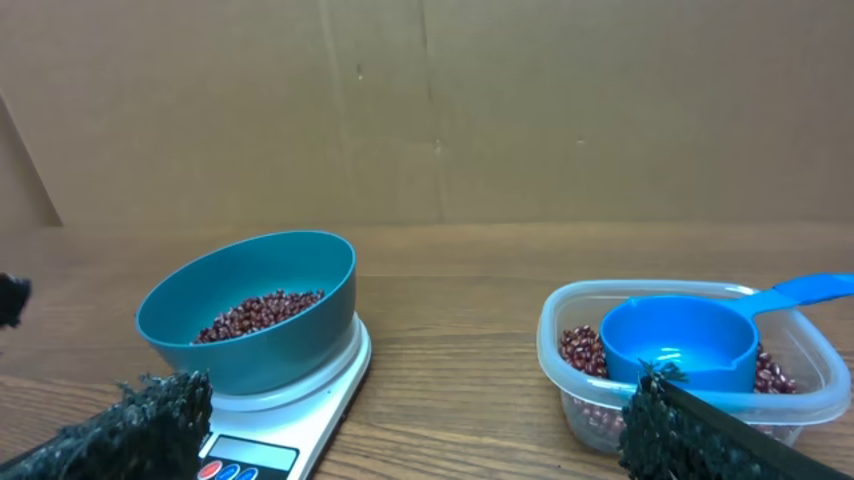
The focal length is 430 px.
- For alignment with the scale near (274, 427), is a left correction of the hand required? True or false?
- True.
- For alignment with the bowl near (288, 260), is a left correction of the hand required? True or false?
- True.
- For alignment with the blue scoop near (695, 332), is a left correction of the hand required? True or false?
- False.
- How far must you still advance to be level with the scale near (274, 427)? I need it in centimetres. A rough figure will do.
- ~15 cm.
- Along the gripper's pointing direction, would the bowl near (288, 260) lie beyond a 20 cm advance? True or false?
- True.
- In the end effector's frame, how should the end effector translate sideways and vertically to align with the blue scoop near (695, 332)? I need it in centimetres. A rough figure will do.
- Right 19 cm, then down 11 cm.
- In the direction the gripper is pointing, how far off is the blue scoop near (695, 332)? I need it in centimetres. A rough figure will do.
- ~17 cm.
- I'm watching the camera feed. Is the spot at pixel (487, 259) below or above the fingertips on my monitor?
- Above.
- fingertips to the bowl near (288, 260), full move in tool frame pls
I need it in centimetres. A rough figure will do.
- Left 13 cm, then down 12 cm, then forward 30 cm.
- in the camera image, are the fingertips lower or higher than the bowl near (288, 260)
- Lower.
